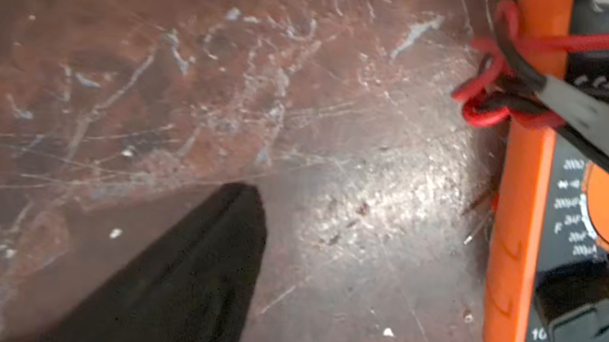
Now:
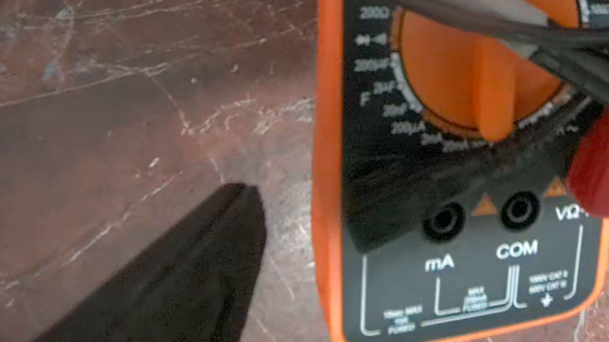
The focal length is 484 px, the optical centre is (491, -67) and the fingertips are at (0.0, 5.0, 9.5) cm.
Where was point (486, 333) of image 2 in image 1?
out of view
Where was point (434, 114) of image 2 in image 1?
[604, 241]
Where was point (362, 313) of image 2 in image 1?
out of view
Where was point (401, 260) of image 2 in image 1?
out of view
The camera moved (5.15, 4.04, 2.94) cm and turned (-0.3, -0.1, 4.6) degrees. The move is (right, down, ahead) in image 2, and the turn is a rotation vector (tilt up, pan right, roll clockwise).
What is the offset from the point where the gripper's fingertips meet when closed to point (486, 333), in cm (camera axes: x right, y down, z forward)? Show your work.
Match in image 1: out of view, so can't triangulate
Depth by eye ≈ 12.3 cm
Right of the camera ≈ -0.1 cm
Down from the camera ≈ 9.6 cm
Offset = (right, down, depth) - fingertips = (-0.1, 9.6, 12.3) - (0.0, 5.0, 9.5) = (-0.1, 4.6, 2.8) cm
Would the fingertips close on that exact spot? no
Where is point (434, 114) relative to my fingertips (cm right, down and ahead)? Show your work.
Match in image 1: (604, 241)
Lens distortion: small
With the camera's turn undone = (604, 241) rotated by (0.3, 0.1, -4.6) degrees = (629, 228)
Parallax in x = 629 - 434 = 195 px
Pixels from centre = 629 - 491 = 138 px
Depth = (focal length · move right - pixels from centre · move ahead) / parallax = (484 · 5.15 - 138 · 2.94) / 195 = (2492.6 - 405.72) / 195 = 2086.88 / 195 = 10.7 cm
Right of the camera ≈ -1.3 cm
Down from the camera ≈ 3.8 cm
Offset = (right, down, depth) - fingertips = (-1.3, 3.8, 10.7) - (0.0, 5.0, 9.5) = (-1.3, -1.2, 1.2) cm
Would the fingertips close on that exact spot? no
